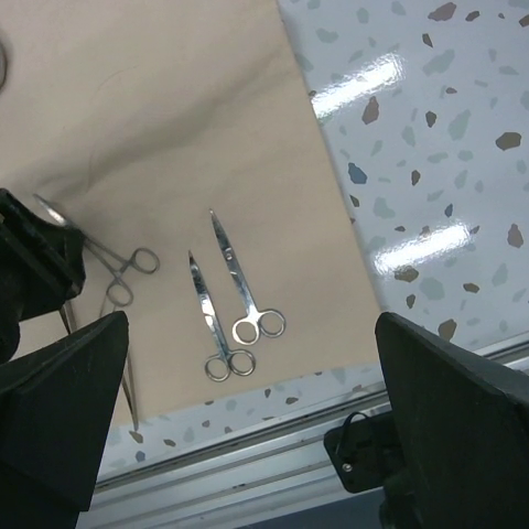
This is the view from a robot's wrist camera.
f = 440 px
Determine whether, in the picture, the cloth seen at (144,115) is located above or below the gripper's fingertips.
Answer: above
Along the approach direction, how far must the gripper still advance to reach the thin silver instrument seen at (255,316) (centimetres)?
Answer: 15.4 centimetres
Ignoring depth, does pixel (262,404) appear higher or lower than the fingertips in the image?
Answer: lower
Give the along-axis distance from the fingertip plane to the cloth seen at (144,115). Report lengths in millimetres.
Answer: 280 millimetres
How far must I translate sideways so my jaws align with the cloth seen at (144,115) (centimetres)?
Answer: 10.0 centimetres to the left
